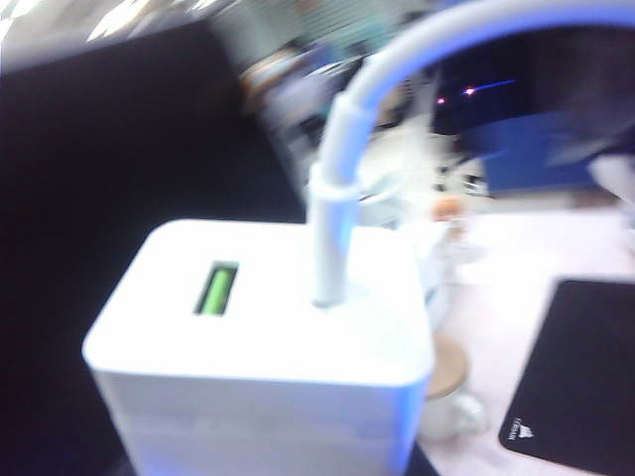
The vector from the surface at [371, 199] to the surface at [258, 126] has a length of 32.0 cm.
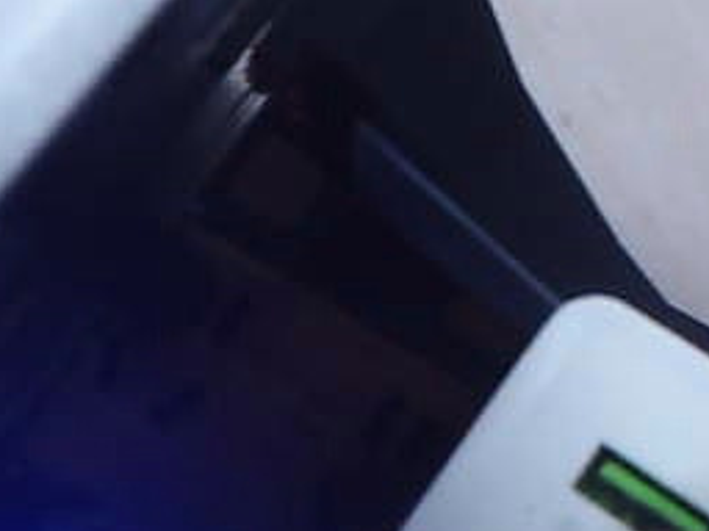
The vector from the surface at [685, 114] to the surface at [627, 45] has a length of 1.7 cm.
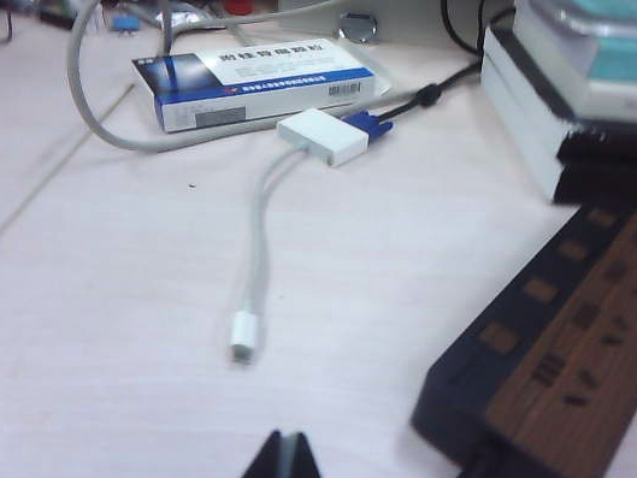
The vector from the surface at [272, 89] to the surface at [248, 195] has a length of 11.6 cm.
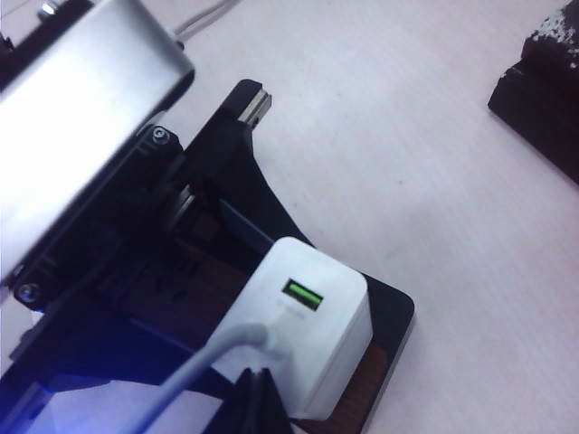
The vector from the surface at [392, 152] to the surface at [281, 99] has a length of 8.8 cm.
